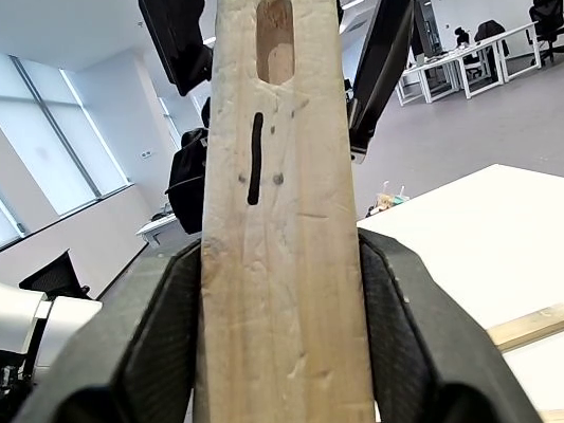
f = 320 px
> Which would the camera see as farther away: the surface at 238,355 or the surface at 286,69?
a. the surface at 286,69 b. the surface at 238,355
a. the surface at 286,69
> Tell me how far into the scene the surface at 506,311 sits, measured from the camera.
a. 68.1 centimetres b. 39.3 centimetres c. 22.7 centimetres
b. 39.3 centimetres
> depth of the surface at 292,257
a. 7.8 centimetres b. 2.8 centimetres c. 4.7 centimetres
a. 7.8 centimetres
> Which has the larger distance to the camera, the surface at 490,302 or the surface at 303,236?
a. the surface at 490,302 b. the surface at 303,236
a. the surface at 490,302
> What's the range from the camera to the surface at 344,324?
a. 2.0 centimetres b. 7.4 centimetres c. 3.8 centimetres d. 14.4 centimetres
b. 7.4 centimetres
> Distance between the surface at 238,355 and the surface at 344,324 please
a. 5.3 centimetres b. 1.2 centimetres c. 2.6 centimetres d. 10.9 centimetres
c. 2.6 centimetres
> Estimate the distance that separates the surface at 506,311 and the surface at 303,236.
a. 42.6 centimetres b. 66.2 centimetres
a. 42.6 centimetres
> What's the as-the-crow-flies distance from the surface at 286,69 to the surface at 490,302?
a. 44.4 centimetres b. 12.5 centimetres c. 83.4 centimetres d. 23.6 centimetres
a. 44.4 centimetres
